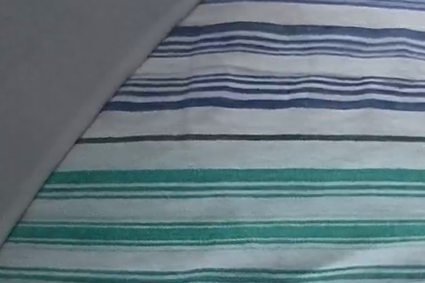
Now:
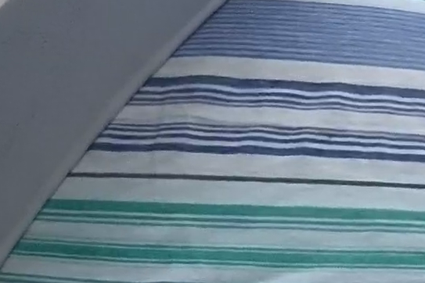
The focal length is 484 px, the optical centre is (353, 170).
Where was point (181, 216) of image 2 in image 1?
[225, 185]
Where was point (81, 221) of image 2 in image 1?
[94, 197]
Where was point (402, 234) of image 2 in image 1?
out of view
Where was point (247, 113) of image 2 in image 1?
[298, 62]
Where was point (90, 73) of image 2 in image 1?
[106, 11]
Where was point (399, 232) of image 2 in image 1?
out of view
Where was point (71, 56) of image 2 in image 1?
out of view
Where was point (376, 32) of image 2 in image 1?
out of view
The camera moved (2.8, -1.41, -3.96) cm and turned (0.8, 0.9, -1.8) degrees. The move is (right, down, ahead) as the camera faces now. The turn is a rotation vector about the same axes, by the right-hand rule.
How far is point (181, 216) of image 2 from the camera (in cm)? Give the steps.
In image 1: (225, 185)
Lens distortion: too large to triangulate
Depth by eye ≈ 20.0 cm
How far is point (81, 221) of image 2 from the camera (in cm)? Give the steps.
In image 1: (94, 197)
Lens distortion: too large to triangulate
Depth by eye ≈ 18.9 cm
